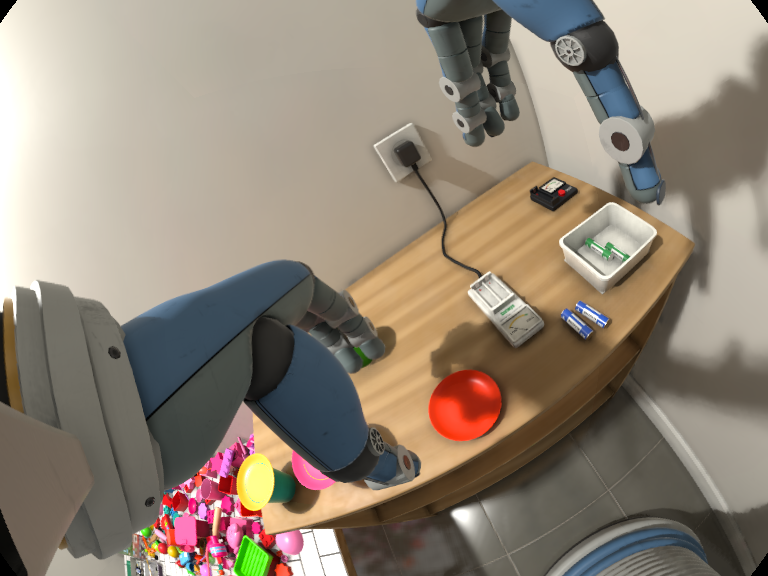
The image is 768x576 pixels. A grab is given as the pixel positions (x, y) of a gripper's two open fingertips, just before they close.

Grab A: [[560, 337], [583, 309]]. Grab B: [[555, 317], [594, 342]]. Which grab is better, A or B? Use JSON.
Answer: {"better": "B", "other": "blocked"}

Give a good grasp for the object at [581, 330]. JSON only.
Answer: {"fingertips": [[561, 309], [593, 344]]}

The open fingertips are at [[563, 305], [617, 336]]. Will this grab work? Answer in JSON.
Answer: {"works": false, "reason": "blocked"}

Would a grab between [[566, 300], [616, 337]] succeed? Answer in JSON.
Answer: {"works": true}

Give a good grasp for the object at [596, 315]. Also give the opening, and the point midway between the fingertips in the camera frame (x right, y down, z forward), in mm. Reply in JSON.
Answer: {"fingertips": [[569, 305], [614, 329]], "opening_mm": 71, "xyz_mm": [264, 37, 288]}

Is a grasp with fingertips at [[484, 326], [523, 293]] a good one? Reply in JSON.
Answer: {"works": true}

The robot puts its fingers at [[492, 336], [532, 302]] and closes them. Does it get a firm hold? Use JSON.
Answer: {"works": true}

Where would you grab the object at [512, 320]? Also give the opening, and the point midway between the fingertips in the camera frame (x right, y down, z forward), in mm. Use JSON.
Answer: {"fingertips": [[483, 324], [523, 293]], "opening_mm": 73, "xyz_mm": [167, 29, 366]}

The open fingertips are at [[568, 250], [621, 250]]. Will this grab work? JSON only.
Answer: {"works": false, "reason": "too_narrow"}

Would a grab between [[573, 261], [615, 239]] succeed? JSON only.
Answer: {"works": false, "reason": "too_narrow"}

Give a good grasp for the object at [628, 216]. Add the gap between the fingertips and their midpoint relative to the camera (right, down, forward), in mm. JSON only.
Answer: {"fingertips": [[601, 240], [649, 267]], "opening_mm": 89, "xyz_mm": [345, -50, 297]}

